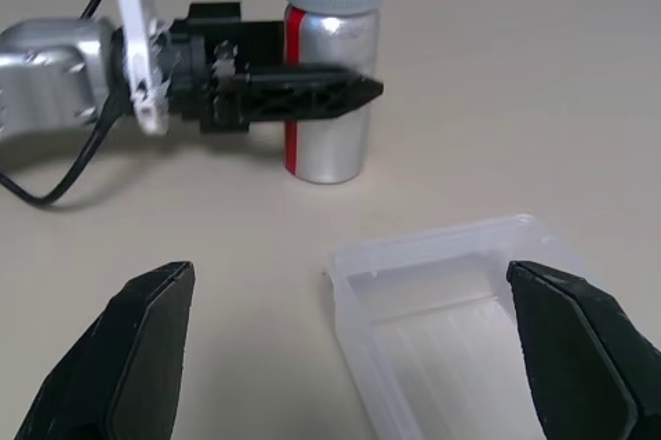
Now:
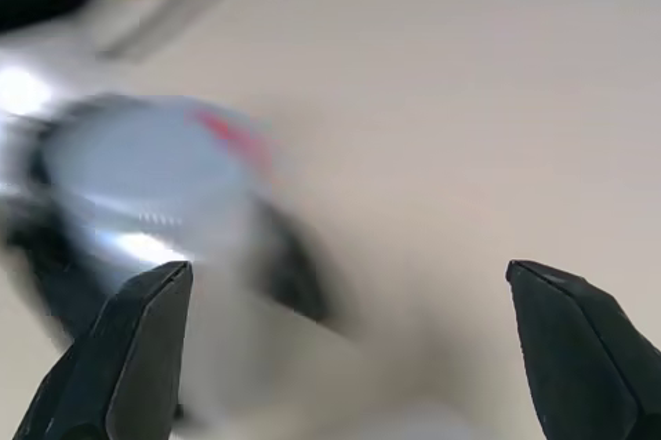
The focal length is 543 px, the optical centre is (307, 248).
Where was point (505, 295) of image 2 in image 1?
[496, 194]
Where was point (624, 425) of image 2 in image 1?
on the gripper
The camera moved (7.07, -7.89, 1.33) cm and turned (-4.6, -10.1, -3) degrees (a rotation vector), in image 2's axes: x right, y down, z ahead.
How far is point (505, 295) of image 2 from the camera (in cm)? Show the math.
Same point in image 1: (496, 194)
Lens distortion: small
Without the rotation = (496, 194) rotated by (4.6, 10.1, 3) degrees = (619, 157)
Shift in y = 157 - 295 = -138 px
Pixels from centre = 157 - 248 = -91 px
Depth = (focal length * move down - pixels from centre * move ahead) / shift = (543 * (-7.89) - (-91) * 1.33) / (-138) = (-4284.27 - (-121.03)) / (-138) = -4163.24 / (-138) = 30.2 cm
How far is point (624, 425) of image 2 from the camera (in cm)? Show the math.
Same point in image 1: it moves with the camera, so can't triangulate
Depth by eye: about 7.7 cm
